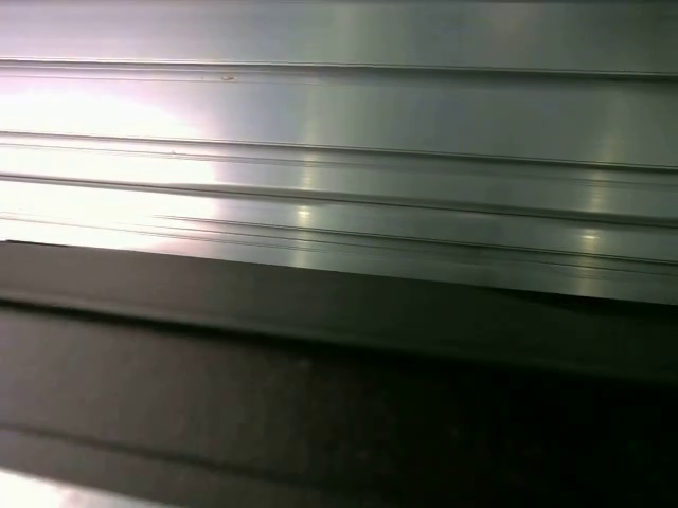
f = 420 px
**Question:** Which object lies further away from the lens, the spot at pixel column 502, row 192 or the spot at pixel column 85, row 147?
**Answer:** the spot at pixel column 85, row 147

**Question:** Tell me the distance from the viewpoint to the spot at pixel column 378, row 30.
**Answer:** 7.2 inches

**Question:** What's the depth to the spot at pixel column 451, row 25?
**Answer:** 7.0 inches

